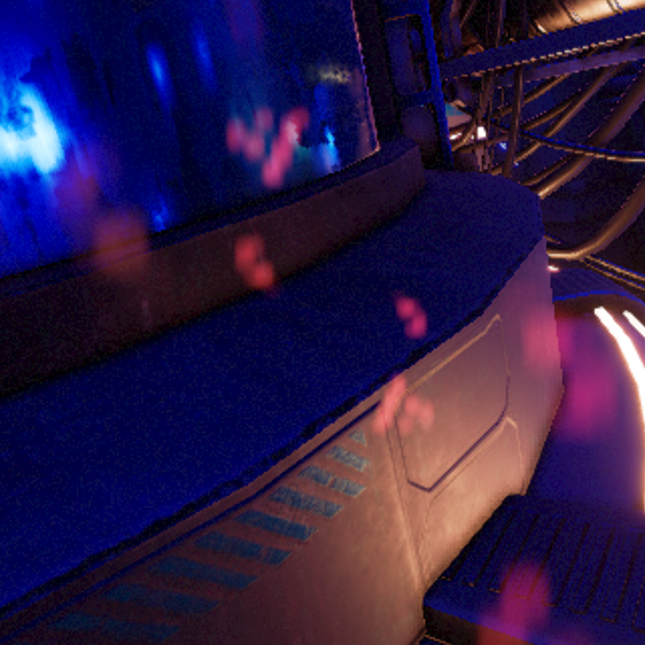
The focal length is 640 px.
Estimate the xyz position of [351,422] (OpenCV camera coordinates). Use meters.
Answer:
(0.06, 0.20, 1.35)

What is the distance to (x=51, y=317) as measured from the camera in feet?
4.71

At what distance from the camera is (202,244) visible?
5.54 feet

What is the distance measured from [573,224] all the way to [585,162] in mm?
25309

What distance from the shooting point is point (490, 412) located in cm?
176

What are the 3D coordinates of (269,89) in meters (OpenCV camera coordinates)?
(-0.18, -0.78, 2.13)

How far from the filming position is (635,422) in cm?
224

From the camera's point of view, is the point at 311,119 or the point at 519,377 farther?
the point at 311,119

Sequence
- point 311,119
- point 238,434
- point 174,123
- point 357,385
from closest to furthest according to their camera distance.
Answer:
point 238,434
point 357,385
point 174,123
point 311,119

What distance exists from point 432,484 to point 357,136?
1.71 meters

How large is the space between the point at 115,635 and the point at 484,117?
25.7 ft

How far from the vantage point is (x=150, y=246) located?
5.22ft

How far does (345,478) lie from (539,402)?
1.11m

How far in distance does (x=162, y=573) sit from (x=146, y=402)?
0.38 m

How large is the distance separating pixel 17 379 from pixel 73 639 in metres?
0.61

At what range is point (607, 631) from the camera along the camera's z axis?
1.36 metres

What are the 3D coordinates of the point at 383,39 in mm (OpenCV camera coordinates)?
(389, -1786, 3961)

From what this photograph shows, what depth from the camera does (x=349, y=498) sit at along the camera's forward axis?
4.44ft

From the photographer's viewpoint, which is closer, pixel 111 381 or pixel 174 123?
pixel 111 381

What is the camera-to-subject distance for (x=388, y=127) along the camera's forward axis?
13.0ft

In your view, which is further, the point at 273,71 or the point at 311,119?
the point at 311,119

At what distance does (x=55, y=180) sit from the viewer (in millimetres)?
1659

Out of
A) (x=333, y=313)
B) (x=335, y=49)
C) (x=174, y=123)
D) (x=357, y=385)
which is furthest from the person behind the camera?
(x=335, y=49)
